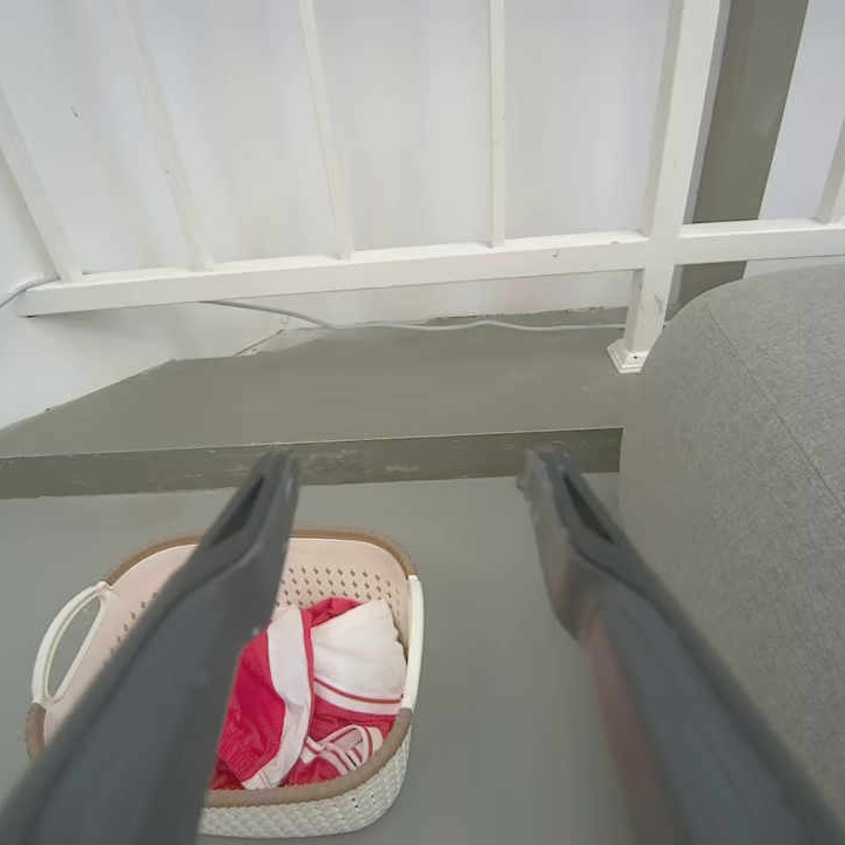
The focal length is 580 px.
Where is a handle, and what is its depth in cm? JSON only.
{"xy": [102, 588], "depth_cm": 48.8}
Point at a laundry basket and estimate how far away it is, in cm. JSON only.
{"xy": [347, 561], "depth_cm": 52.9}
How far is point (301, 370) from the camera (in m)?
0.888
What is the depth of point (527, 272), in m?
0.722
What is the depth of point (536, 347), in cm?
86.3
